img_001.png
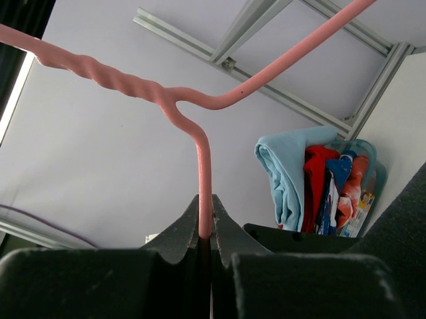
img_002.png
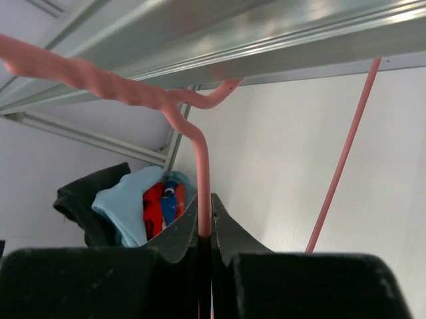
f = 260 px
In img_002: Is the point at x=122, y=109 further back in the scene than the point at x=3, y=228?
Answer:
Yes
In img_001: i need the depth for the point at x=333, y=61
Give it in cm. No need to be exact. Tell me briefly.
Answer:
79 cm or so.
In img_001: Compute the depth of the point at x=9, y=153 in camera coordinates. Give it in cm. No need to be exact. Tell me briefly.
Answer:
Estimated at 73 cm.
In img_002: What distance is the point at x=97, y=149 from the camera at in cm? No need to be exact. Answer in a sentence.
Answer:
The depth is 75 cm.
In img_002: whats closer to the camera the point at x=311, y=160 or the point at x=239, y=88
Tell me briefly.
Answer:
Closer: the point at x=311, y=160
